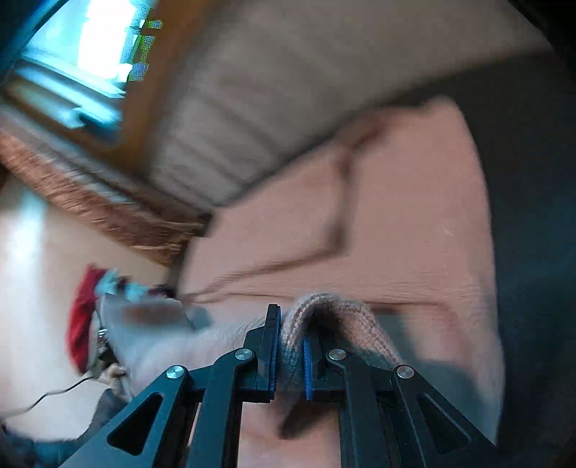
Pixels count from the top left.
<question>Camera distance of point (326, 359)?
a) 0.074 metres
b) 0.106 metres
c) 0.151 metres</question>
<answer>a</answer>
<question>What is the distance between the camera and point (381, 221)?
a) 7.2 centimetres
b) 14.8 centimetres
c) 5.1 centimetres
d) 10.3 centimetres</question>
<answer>b</answer>
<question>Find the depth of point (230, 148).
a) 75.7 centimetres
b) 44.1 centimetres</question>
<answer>b</answer>
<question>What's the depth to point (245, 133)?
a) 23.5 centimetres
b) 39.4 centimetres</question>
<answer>b</answer>
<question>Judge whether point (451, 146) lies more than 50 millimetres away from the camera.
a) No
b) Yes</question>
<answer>b</answer>
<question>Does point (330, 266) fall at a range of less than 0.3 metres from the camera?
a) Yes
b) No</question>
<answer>a</answer>
